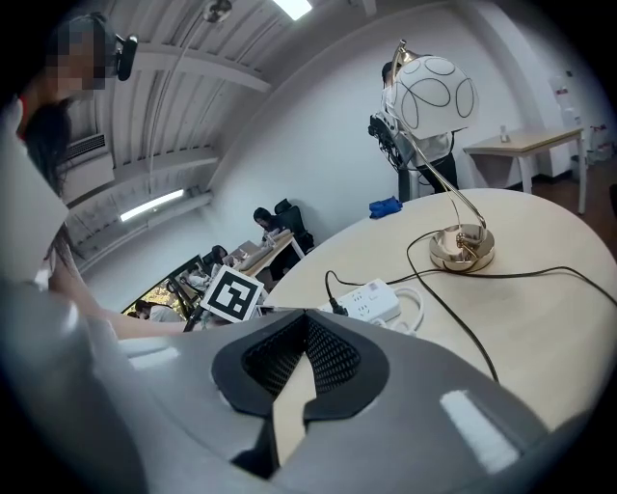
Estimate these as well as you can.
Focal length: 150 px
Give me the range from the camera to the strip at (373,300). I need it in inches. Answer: Approximately 9.7 inches.
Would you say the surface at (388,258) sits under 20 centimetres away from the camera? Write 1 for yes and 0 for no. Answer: 0
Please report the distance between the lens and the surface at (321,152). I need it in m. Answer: I'd estimate 1.630 metres.
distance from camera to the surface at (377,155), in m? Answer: Estimated at 1.413 metres.
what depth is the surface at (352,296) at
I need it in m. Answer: The surface at (352,296) sits about 0.288 metres away.
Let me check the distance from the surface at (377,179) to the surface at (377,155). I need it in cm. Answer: 27.6 centimetres or so.
